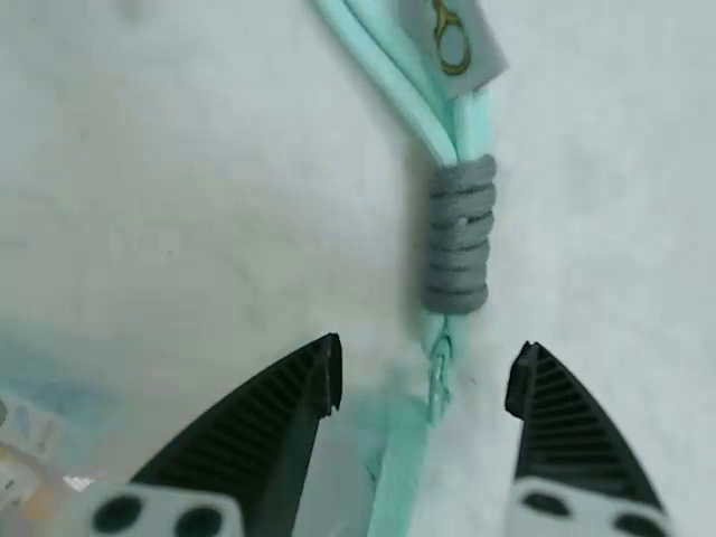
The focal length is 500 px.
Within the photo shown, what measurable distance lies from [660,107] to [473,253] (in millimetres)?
62

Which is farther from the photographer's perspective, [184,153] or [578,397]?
[184,153]

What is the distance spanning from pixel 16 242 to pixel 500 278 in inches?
5.74

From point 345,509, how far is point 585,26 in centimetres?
16.4

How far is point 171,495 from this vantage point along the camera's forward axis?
7.7cm

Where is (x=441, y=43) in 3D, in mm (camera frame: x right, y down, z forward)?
(18, -58, 129)

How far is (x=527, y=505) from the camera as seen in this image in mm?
77

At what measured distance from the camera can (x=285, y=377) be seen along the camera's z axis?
0.366 feet

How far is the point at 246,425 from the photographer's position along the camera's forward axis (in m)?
0.096

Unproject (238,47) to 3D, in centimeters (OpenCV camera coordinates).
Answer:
(-3.5, -5.9, 13.5)

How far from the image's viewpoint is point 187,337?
0.159 metres

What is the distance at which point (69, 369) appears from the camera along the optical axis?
0.539 feet

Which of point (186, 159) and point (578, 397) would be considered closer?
point (578, 397)

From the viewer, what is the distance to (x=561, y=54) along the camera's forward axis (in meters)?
0.132

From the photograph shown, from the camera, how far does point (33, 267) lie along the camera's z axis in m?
0.155

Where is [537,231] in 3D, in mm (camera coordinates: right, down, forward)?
(48, -11, 145)

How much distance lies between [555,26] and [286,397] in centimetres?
11.3

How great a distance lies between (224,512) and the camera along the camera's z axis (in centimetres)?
7.5

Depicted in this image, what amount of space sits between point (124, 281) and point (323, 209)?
66 mm

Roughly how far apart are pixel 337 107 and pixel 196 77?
0.128 feet
